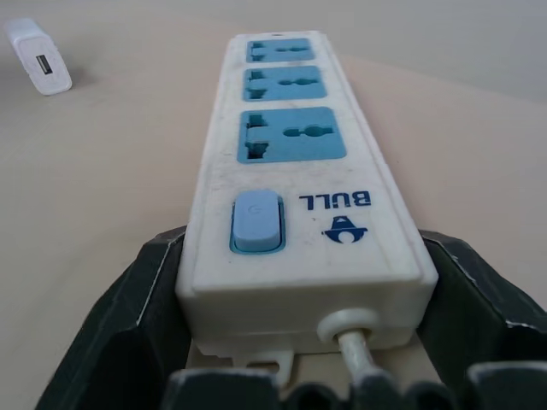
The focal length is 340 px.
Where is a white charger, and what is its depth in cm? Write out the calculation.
Location: (37, 51)
Edges: (22, 64), (55, 46)
Size in pixels = √((55 - 22)² + (64 - 46)²) = 38 px
Actual size ≈ 2.3 cm
Depth = focal length · actual size / size in pixels = 340 · 2.3 / 38 = 20.6 cm
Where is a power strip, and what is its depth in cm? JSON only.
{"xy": [304, 252], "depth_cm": 7.3}
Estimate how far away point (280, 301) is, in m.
0.070
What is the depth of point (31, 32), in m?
0.200
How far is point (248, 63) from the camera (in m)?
0.149
